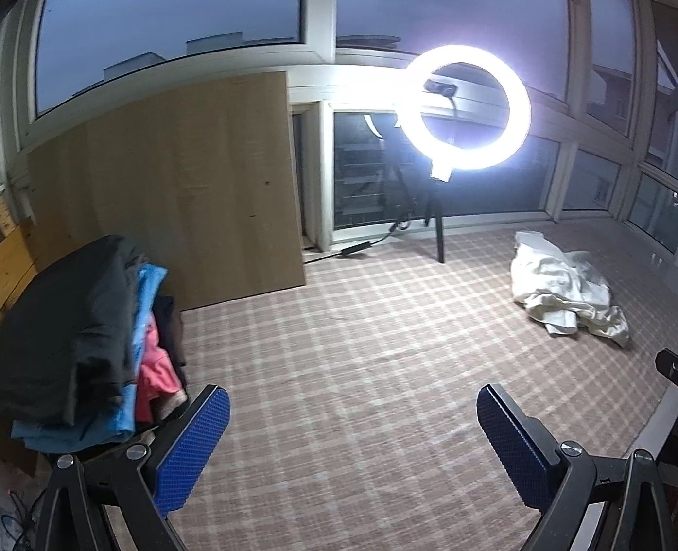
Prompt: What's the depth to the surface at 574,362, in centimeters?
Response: 39 centimeters

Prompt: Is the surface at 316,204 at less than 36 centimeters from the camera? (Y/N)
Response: N

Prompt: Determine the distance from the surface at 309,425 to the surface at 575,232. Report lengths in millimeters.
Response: 1084 millimeters

